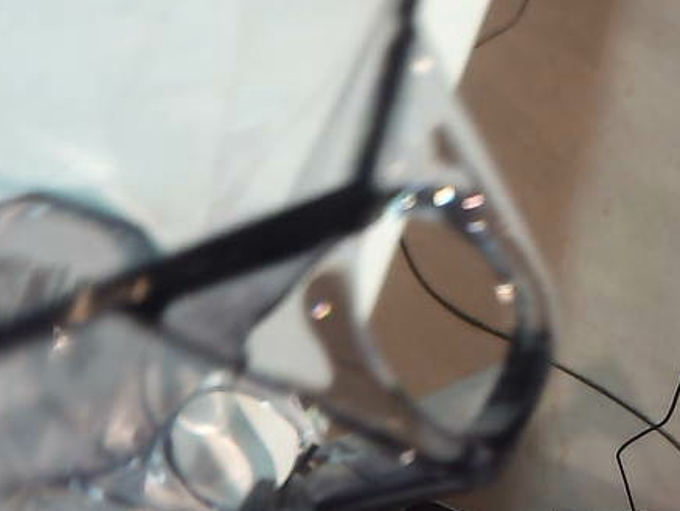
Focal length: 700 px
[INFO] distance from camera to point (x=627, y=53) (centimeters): 142.8
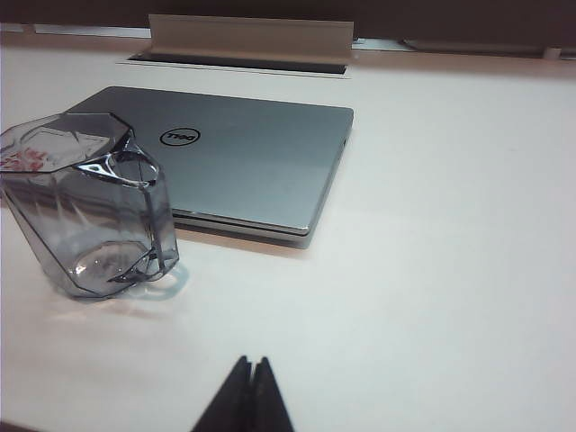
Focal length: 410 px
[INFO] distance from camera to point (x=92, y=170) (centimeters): 21.1
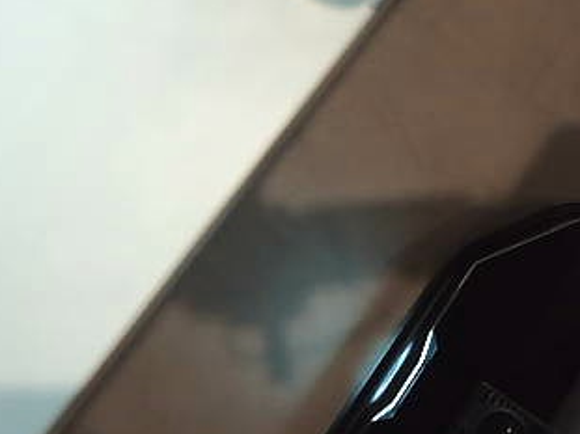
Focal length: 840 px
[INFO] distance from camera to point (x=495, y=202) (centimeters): 95.3
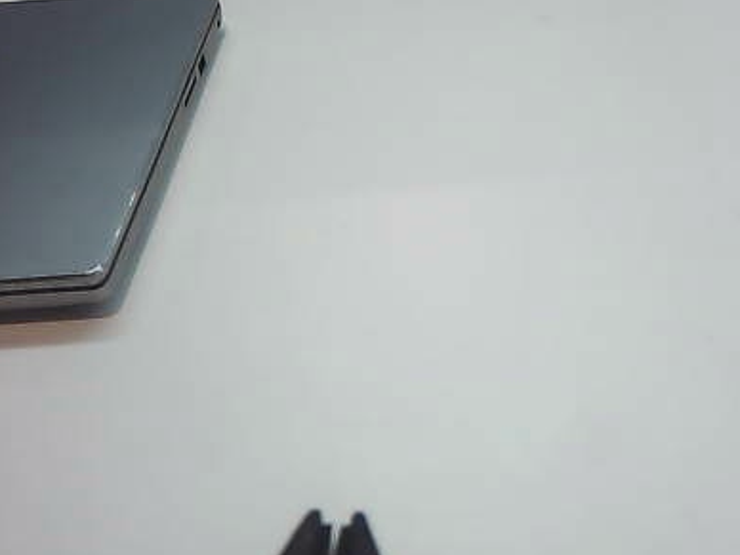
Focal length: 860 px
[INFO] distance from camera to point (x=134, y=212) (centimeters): 32.1
